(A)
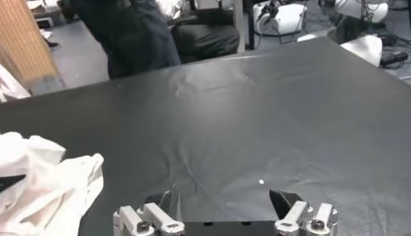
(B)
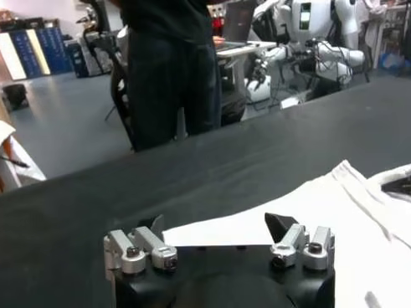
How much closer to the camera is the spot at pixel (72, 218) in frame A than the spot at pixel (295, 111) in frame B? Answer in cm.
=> 33.8 centimeters
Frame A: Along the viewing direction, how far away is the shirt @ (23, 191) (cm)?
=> Approximately 30.0 centimeters
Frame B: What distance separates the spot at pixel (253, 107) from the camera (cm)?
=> Approximately 288.6 centimeters
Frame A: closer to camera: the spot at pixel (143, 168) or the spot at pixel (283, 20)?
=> The spot at pixel (143, 168)
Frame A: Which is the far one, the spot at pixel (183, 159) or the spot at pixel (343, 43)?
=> The spot at pixel (343, 43)
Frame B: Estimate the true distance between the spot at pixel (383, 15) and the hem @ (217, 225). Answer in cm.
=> Approximately 391.5 centimeters
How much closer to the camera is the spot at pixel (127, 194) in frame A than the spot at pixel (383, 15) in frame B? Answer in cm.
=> 284.8 centimeters
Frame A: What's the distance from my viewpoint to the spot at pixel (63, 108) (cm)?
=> Approximately 56.4 centimeters
